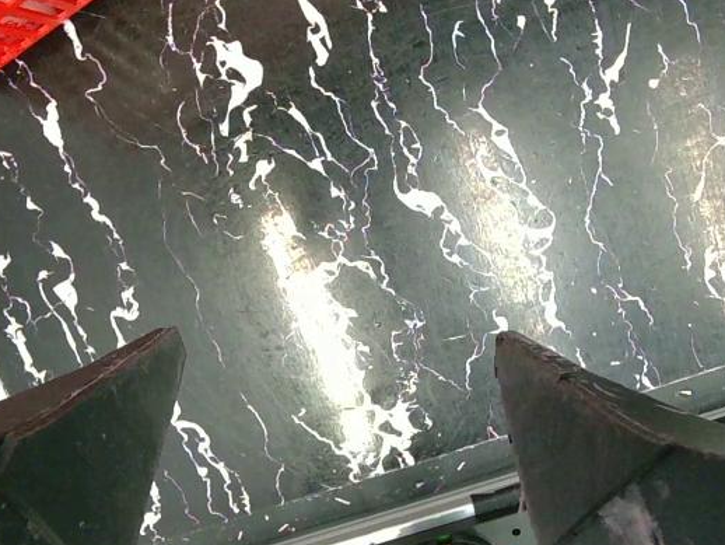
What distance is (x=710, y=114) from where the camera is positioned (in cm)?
34.3

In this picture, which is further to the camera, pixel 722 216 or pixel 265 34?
pixel 722 216

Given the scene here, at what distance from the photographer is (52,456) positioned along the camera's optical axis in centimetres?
8.2

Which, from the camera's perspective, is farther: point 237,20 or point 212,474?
point 212,474

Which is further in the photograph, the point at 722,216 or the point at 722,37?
the point at 722,216

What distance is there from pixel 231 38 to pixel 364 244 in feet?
0.50

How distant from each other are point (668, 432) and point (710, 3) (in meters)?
0.35

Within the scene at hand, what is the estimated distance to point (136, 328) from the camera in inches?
14.41

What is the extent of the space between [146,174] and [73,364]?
14.4cm

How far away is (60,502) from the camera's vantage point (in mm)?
85

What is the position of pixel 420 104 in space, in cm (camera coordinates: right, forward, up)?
(3.6, 34.0, 10.4)

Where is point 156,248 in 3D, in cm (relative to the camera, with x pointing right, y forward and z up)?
(-13.7, 35.5, 1.6)

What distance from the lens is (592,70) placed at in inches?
13.26

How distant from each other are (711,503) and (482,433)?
0.34 m

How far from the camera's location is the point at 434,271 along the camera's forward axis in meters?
0.36

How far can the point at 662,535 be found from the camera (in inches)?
2.90

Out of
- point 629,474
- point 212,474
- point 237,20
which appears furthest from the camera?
point 212,474

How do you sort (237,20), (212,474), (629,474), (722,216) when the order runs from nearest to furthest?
(629,474) → (237,20) → (722,216) → (212,474)

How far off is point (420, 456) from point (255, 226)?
0.20 meters

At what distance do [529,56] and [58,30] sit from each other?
291mm

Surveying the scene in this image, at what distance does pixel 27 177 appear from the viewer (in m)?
0.34

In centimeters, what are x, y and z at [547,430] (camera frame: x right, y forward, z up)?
(3.8, 11.2, -3.2)

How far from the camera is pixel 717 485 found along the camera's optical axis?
0.06 meters
